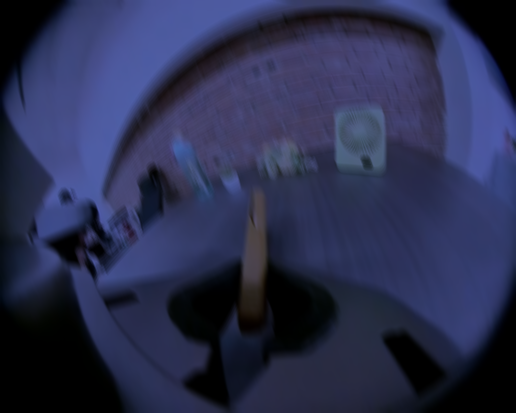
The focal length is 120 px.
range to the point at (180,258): 21.1 centimeters
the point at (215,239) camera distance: 23.0 centimeters
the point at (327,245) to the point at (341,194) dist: 12.7 centimeters
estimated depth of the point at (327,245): 14.2 centimeters
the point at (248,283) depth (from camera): 8.6 centimeters
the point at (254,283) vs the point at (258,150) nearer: the point at (254,283)
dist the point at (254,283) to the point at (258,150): 62.9 centimeters
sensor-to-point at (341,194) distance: 21.3 centimeters
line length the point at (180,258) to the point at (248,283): 20.0 centimeters
